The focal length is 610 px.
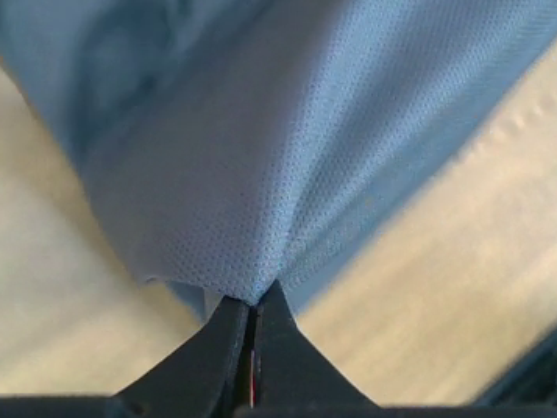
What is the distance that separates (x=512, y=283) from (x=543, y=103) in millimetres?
131

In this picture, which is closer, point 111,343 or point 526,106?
point 111,343

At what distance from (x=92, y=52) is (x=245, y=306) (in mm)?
150

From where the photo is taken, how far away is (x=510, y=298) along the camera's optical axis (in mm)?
452

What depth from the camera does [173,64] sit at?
0.817ft

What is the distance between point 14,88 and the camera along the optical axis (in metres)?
0.23

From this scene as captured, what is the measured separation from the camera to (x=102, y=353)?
0.27m

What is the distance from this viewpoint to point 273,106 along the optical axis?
0.15 metres

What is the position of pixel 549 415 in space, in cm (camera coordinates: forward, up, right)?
(3.3, -1.1, 1.5)

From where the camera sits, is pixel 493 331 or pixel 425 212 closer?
pixel 425 212

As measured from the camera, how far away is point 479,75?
0.557 feet

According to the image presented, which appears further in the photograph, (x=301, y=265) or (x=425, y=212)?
(x=425, y=212)

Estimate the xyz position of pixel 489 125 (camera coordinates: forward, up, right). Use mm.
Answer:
(391, 54, 135)

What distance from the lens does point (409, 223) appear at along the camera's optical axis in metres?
0.37

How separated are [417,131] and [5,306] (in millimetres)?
177

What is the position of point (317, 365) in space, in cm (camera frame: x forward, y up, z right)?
(9.0, -2.3, 0.6)

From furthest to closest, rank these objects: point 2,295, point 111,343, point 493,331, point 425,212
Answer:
point 493,331
point 425,212
point 111,343
point 2,295

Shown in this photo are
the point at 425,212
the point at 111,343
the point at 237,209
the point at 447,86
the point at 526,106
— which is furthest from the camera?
the point at 526,106

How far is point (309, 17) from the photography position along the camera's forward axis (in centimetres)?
16.5

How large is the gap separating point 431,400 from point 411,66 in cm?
32.3

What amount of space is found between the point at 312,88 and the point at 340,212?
0.101 feet

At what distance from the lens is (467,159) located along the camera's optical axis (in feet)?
1.26

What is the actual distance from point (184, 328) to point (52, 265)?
7.3 cm
